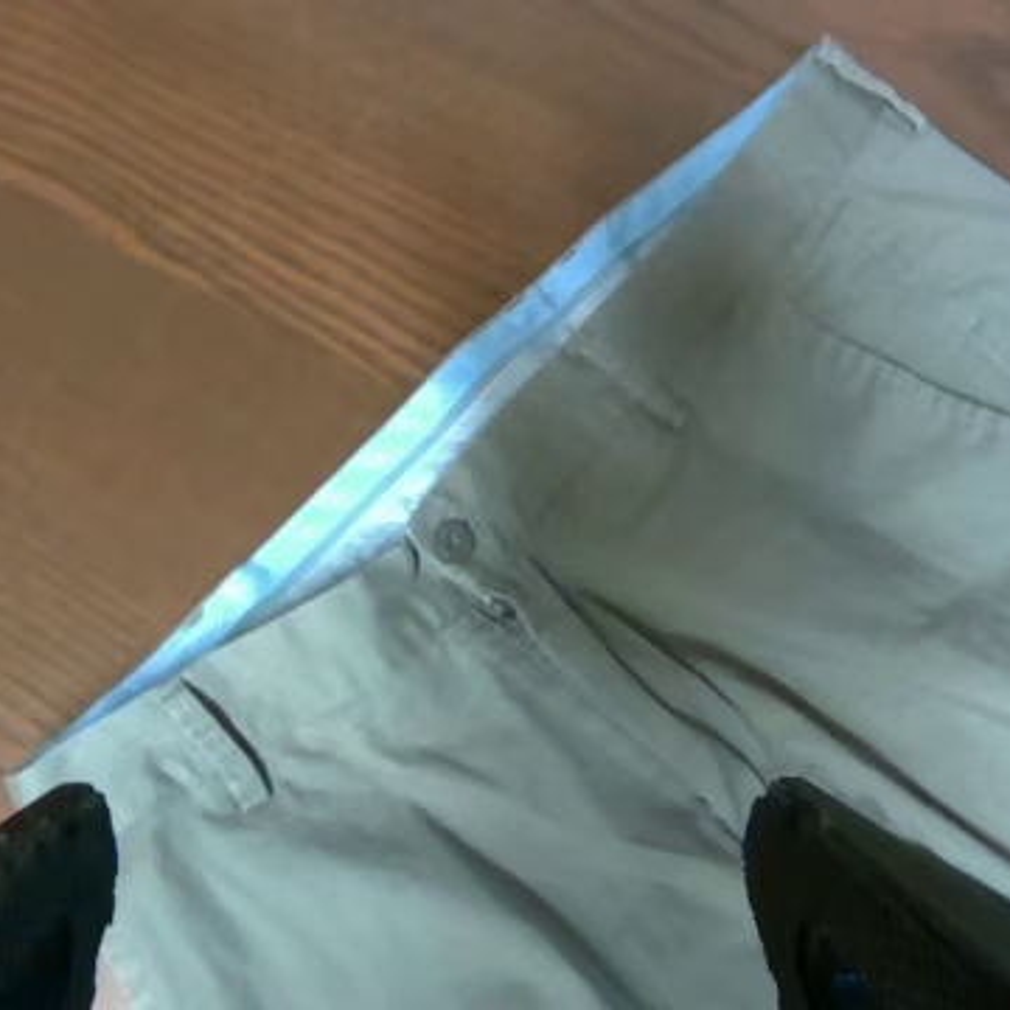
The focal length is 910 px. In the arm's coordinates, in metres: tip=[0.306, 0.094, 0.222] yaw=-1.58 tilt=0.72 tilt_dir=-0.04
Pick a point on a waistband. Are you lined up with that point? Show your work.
Waistband: at (371, 517)
Going straight down, the gripper lands at: (411, 777)
Error right in the picture ≈ -0.016 m
Error up in the picture ≈ 0.093 m
Picture right, in the arm's axes = (cos(yaw), sin(yaw)) = (cos(-1.58), sin(-1.58)) = (-0.009, -1.000)
Picture up, in the arm's axes = (-sin(yaw), cos(yaw)) = (1.000, -0.009)
Move = error right · picture right + error up · picture up = -0.016 · (-0.009, -1.000) + 0.093 · (1.000, -0.009) = (0.093, 0.015) m
New position = tip + move = (0.306, 0.094) + (0.093, 0.015) = (0.399, 0.109) m
Length of the move = √(0.093² + 0.015²) = 0.094 m
Lined up (within 0.02 m)? 0.094 ≥ 0.02, so no
